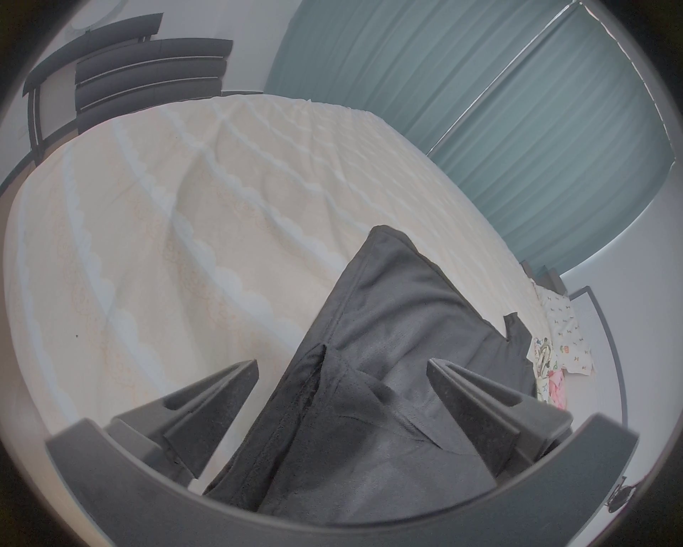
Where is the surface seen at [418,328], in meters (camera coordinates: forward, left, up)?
(0.173, -0.078, -0.055)

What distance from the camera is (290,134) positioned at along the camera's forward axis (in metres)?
0.272

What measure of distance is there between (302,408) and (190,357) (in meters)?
0.073

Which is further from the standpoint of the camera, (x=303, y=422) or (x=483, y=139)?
(x=483, y=139)

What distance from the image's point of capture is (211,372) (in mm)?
85

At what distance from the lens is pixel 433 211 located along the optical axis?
408mm

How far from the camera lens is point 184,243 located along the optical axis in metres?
0.110

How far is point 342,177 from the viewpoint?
27.3 centimetres

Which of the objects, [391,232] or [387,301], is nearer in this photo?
[387,301]

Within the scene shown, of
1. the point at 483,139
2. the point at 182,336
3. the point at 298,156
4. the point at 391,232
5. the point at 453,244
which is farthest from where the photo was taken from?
the point at 483,139

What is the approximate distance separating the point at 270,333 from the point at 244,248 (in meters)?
0.071

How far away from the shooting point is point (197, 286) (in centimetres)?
10.4

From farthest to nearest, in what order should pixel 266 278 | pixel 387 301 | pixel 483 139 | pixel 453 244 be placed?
pixel 483 139 > pixel 453 244 > pixel 387 301 > pixel 266 278

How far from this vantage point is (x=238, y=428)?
2.99 inches

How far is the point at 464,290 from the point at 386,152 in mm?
455

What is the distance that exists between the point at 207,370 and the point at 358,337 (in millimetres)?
106

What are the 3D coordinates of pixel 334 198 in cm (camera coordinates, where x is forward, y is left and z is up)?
(23.1, 0.9, 9.8)

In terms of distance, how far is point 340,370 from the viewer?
0.385 feet

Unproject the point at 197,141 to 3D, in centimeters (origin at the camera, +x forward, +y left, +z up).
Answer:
(16.1, 17.7, 16.3)

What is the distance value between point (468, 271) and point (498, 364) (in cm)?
19.2

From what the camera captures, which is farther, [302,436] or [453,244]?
[453,244]

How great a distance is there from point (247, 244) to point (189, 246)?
0.045 metres

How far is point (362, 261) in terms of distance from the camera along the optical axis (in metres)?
0.181
